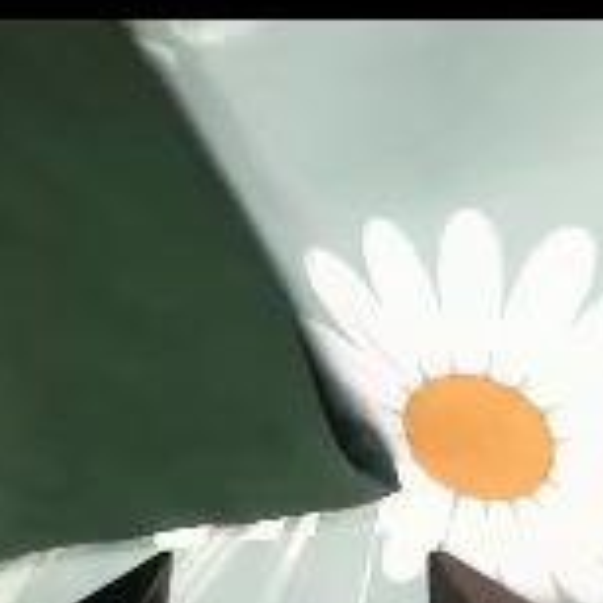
Not the pixel distance, the real one: how far is the surface at (x=455, y=537) from the surface at (x=557, y=400)? Round it.

~6 cm

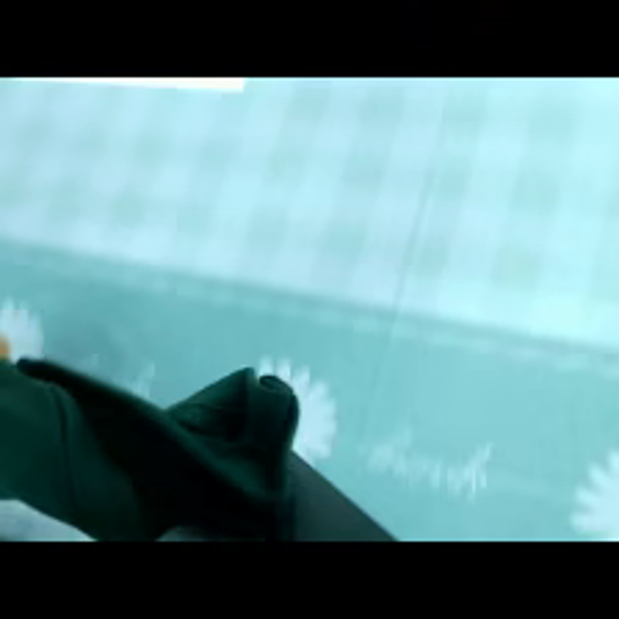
Not the pixel distance, the real one: how far is the surface at (x=426, y=482) from the surface at (x=128, y=266)? Round it.

~36 cm

